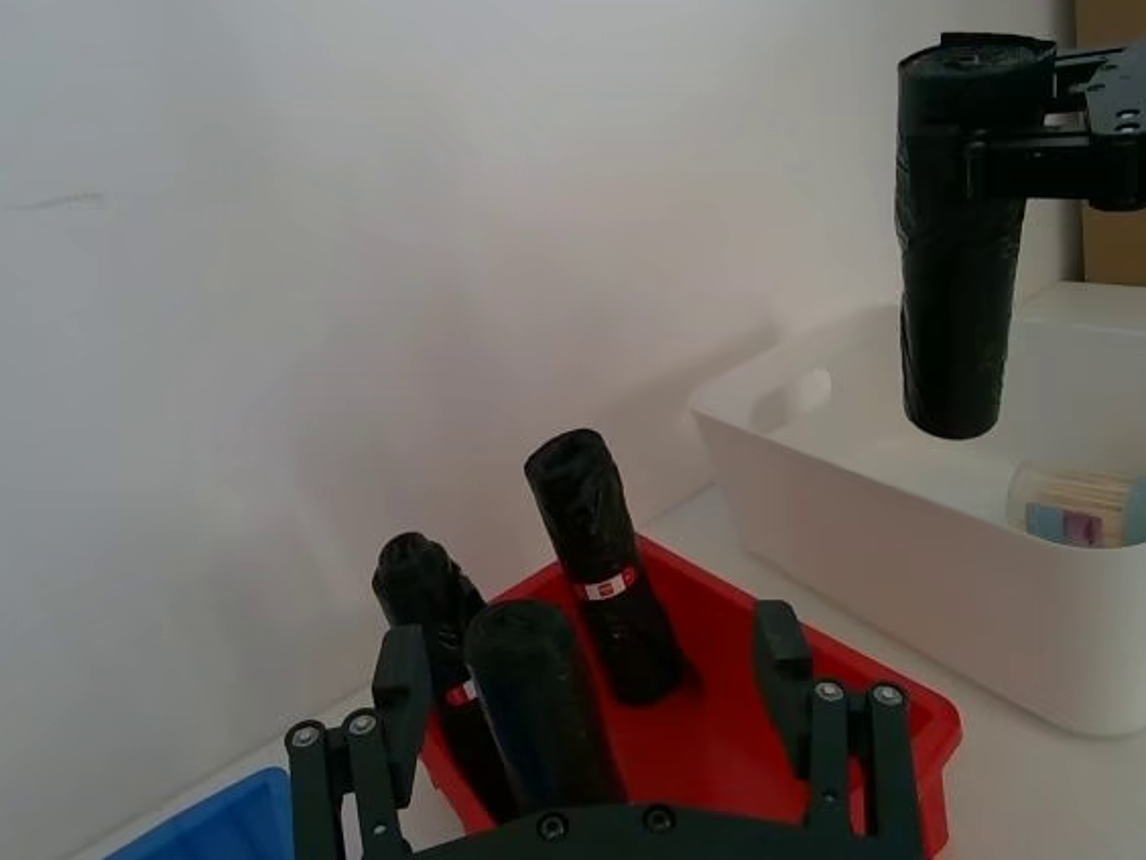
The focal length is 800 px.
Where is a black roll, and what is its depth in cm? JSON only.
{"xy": [980, 82], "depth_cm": 25.6}
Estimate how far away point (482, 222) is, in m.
0.528
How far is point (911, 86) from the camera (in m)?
0.271
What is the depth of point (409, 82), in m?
0.490
